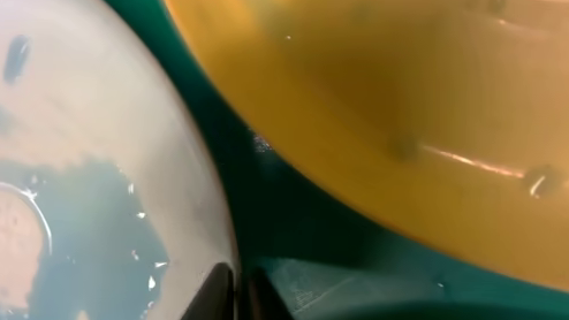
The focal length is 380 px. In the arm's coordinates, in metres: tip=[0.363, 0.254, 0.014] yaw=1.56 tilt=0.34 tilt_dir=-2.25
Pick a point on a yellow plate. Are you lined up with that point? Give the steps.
Yellow plate: pixel (404, 55)
Spot straight below the gripper: (248, 259)
Error right in the picture: about 0.035 m
Error up in the picture: about 0.056 m
Picture right, in the arm's axes = (cos(yaw), sin(yaw)) = (cos(1.56), sin(1.56)) = (0.011, 1.000)
Picture up, in the arm's axes = (-sin(yaw), cos(yaw)) = (-1.000, 0.011)
Move = error right * picture right + error up * picture up = 0.035 * (0.011, 1.000) + 0.056 * (-1.000, 0.011) = (-0.056, 0.036) m
Goal = tip + move = (0.363, 0.254) + (-0.056, 0.036) = (0.307, 0.290) m
Length of the move = sqrt((-0.056)^2 + 0.036^2) = 0.067 m
Lined up (within 0.02 m)? 0.067 >= 0.02, so no
